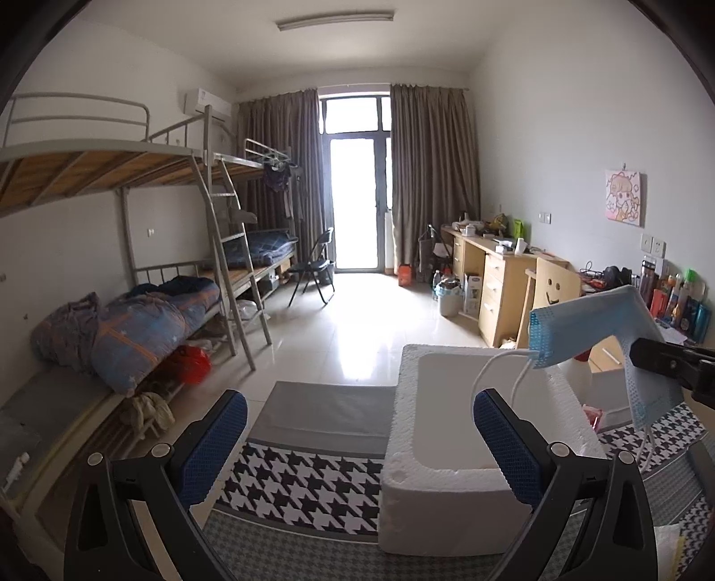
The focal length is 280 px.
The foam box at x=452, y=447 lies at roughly 0.9 feet from the camera.
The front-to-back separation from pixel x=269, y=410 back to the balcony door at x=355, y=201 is 10.4 feet.
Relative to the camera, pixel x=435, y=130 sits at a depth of 9.7 feet.
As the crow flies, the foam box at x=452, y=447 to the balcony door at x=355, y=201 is 12.1 feet.
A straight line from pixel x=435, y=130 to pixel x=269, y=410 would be 12.4 feet long.
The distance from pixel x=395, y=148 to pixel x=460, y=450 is 12.0 feet.
